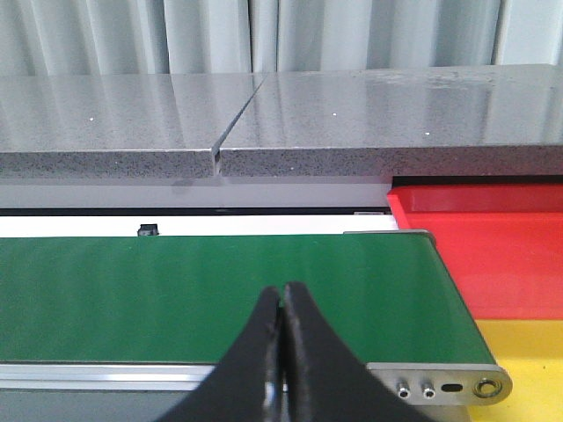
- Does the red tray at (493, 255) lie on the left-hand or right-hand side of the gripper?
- right
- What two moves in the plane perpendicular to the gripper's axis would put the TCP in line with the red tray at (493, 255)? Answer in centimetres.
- 22.2 cm to the right, 14.7 cm down
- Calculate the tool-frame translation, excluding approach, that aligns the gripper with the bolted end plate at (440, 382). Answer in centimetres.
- 8.7 cm to the right, 11.1 cm down
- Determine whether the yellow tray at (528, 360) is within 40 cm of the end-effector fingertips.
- yes
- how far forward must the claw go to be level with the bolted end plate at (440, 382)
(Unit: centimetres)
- roughly 9.7 cm
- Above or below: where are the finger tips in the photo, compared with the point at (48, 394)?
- above
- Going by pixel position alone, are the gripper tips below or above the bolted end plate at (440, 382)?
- above
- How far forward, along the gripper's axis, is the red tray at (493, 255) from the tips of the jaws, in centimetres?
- roughly 31.9 cm
